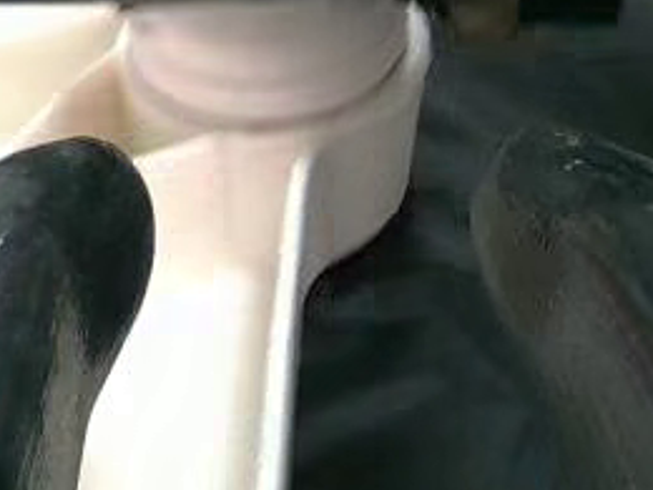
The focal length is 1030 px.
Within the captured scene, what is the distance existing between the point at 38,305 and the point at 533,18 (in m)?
0.084

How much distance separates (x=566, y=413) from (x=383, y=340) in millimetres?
96

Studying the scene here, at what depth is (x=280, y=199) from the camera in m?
0.172

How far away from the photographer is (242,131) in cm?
16.7

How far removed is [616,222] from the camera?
0.260 ft

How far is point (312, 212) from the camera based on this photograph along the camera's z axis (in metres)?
0.174

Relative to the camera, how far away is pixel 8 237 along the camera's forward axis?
74mm

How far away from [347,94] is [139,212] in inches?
3.04

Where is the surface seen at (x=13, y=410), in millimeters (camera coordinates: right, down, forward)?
(-19, 10, 62)

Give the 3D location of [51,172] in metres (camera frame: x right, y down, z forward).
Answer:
(-0.024, -0.006, 0.087)

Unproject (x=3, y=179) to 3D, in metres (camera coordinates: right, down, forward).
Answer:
(-0.027, -0.005, 0.083)

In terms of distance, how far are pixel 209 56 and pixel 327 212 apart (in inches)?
1.41

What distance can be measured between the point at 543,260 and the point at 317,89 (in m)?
0.082

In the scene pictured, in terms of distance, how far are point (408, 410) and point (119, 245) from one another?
3.52 inches

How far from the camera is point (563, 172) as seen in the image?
0.295 feet

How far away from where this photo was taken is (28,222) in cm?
7.7

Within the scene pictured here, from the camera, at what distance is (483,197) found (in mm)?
104

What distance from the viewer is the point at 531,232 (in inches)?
3.59
